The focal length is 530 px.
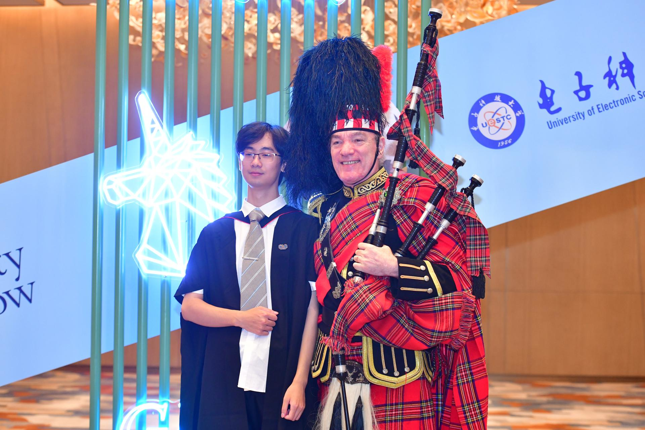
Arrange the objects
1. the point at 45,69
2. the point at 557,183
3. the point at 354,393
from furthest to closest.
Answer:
1. the point at 45,69
2. the point at 557,183
3. the point at 354,393

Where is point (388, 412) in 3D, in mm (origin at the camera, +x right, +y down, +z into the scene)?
(205, 616, 1657)

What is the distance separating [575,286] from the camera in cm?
479

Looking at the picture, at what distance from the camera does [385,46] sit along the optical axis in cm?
206

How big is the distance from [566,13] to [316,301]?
8.04 ft

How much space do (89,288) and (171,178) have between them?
160 centimetres

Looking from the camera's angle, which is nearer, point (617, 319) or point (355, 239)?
point (355, 239)

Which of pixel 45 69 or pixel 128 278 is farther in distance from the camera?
pixel 45 69

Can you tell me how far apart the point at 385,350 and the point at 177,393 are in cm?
300

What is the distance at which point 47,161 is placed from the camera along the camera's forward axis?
15.3 feet

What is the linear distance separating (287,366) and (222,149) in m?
1.34

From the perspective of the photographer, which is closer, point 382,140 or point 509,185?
point 382,140

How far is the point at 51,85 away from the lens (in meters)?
4.62

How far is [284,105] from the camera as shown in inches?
106

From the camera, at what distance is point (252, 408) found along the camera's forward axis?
1.92 metres

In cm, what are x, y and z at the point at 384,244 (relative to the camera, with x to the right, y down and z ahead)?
(20, 9, 173)

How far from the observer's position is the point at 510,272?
4832mm

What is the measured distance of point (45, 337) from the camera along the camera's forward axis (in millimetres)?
3459

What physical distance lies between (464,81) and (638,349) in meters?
3.26

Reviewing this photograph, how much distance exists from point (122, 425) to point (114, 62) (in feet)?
9.94

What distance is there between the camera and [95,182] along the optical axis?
2.71 meters

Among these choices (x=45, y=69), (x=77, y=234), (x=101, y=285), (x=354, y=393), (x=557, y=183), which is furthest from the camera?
(x=45, y=69)

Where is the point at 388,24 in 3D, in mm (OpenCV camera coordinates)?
(437, -1264, 3506)
